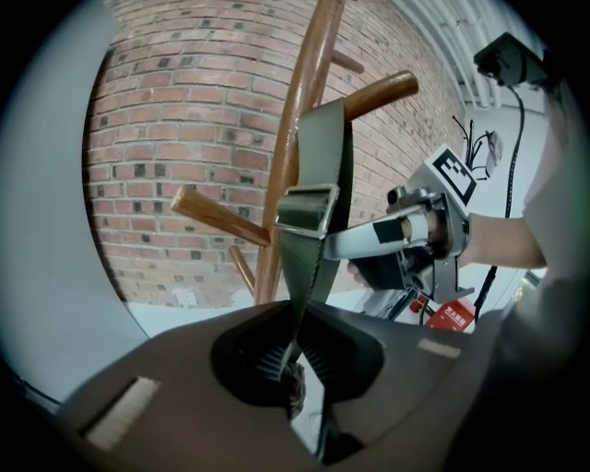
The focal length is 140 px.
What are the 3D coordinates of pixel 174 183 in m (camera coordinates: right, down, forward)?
(-0.364, -0.160, 0.337)

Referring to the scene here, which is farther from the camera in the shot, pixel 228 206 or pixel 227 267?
pixel 227 267

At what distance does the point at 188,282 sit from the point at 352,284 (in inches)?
38.28

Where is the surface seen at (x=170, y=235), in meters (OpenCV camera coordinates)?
(-0.432, 0.000, 0.395)

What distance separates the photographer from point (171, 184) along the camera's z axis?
1.096 feet

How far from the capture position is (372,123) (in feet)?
1.440

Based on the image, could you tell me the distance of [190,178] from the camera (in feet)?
1.145

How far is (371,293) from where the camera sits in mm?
1016

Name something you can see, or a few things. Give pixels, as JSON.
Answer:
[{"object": "brick wall", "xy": [183, 111]}, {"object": "coat rack", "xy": [293, 156]}]

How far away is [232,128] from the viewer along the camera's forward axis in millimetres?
328

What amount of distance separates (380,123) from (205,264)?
945 mm

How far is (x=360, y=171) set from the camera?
0.529 m

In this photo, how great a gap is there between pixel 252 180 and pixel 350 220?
0.471 m

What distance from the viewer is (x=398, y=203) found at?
0.468 ft

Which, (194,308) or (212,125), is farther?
(194,308)

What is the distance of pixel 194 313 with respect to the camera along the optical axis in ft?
1.896

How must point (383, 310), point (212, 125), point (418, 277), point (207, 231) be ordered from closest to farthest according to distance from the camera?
point (418, 277) < point (212, 125) < point (207, 231) < point (383, 310)

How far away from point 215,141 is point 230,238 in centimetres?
32.3
